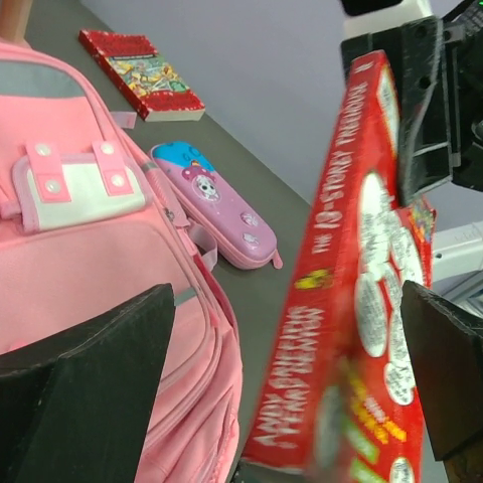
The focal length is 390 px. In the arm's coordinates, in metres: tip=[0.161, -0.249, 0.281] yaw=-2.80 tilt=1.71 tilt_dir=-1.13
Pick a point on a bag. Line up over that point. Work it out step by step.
Bag: at (66, 230)
Going straight down, the gripper lands at: (285, 292)
Offset right in the image: about -0.100 m
Offset up in the image: about 0.144 m
Image right, in the arm's axes = (cos(yaw), sin(yaw)) = (cos(-2.80), sin(-2.80)) = (-0.942, -0.335)
Image up, in the arm's axes = (-sin(yaw), cos(yaw)) = (0.335, -0.942)
Move = offset right * image right + offset up * image up = -0.100 * (-0.942, -0.335) + 0.144 * (0.335, -0.942) = (0.142, -0.102) m
Goal = tip + move = (0.161, -0.249) + (0.142, -0.102) = (0.303, -0.351) m
Distance to move = sqrt(0.142^2 + (-0.102)^2) = 0.175 m
Already lined up (within 0.02 m)? 0.175 >= 0.02, so no
